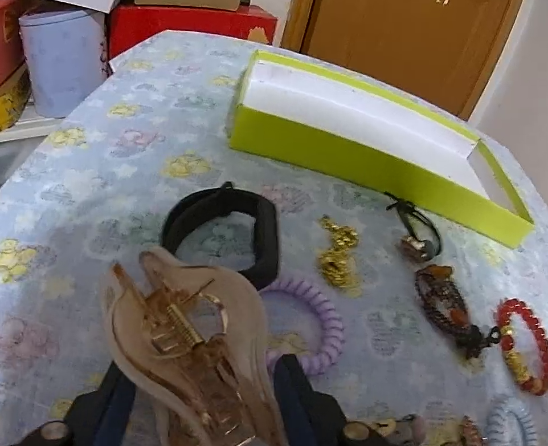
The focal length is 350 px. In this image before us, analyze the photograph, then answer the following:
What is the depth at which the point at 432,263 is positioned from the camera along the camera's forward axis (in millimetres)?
217

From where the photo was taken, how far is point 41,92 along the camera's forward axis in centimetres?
62.6

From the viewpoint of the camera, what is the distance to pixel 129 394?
0.292 ft

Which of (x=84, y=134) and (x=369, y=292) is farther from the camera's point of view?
(x=84, y=134)

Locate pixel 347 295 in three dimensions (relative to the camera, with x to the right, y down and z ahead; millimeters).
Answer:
(39, 36, 177)

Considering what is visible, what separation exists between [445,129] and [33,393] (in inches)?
17.07

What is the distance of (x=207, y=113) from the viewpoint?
10.63 inches

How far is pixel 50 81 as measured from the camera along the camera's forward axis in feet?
2.00

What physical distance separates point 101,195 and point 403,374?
0.603 ft

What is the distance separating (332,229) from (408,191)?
0.09m

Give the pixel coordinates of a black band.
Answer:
(224,228)

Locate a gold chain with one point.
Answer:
(339, 251)

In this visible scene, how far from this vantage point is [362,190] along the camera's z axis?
0.816 feet

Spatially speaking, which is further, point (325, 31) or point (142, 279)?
point (325, 31)

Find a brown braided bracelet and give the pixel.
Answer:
(442, 302)

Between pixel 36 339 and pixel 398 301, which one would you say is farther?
pixel 398 301

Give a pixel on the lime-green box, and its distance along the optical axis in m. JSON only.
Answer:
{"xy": [379, 154], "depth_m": 0.232}

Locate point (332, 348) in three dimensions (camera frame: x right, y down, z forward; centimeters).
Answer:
(2.7, 5.4, 14.6)

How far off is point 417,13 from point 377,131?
0.97 meters

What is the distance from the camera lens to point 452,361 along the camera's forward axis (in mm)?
167

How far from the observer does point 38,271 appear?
13.3 centimetres
